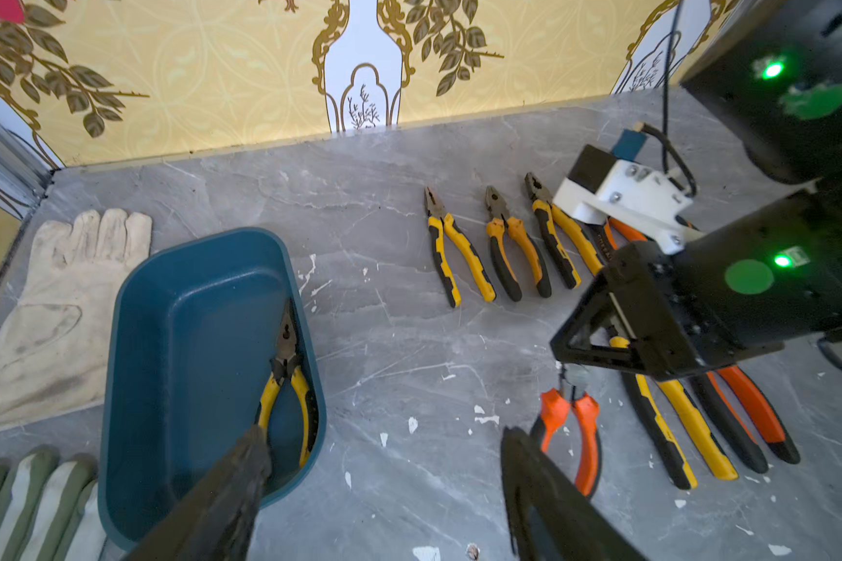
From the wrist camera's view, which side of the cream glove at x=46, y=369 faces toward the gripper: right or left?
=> Right.
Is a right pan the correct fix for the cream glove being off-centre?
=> No.
